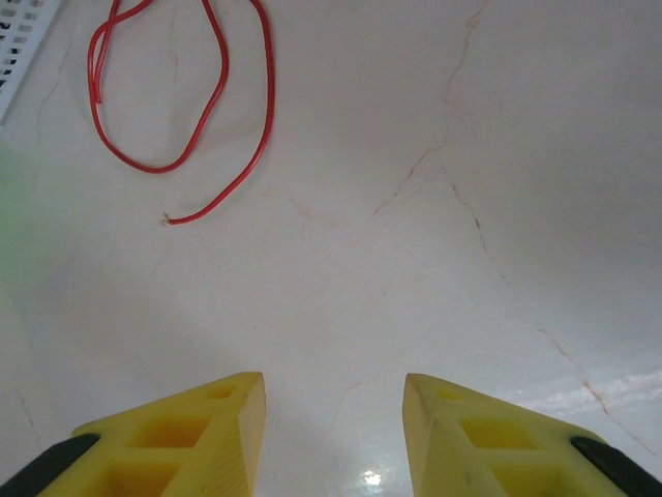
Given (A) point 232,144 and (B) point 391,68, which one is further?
(A) point 232,144

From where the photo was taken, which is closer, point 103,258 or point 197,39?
point 197,39

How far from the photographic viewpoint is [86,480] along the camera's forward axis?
0.054 metres

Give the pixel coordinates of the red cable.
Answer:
(212, 104)

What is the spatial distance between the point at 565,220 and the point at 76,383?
1.238 feet

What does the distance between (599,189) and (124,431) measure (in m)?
0.155

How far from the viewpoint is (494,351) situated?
0.165 m

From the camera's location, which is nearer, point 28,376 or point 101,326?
point 101,326

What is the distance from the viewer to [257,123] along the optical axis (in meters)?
0.208

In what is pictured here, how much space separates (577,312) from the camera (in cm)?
14.8

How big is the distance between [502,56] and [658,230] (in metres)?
0.080

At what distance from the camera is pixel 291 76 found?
19.4 cm

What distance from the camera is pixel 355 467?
0.208m

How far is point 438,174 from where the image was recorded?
167 mm

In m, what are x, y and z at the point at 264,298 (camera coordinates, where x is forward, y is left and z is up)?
(0.222, 0.035, -0.027)

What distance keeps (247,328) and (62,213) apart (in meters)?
0.195

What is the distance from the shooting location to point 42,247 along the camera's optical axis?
33.6 centimetres

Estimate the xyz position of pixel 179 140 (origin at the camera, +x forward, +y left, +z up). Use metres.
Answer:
(0.238, 0.088, 0.064)
